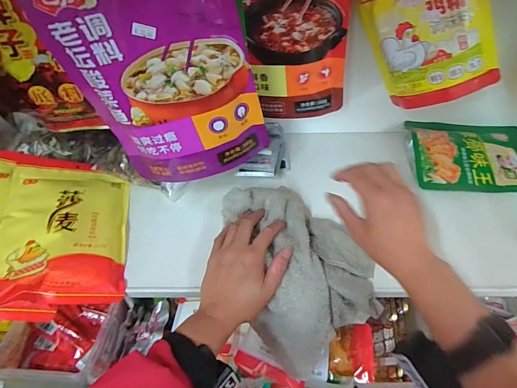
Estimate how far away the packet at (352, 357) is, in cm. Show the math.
Endpoints: (357, 324), (357, 383)
True size: about 9.9 cm
Apparent size = 383 - 324 = 59 px
Focal length: about 330 px
Depth = focal length * true size / apparent size = 330 * 9.9 / 59 = 55.4 cm
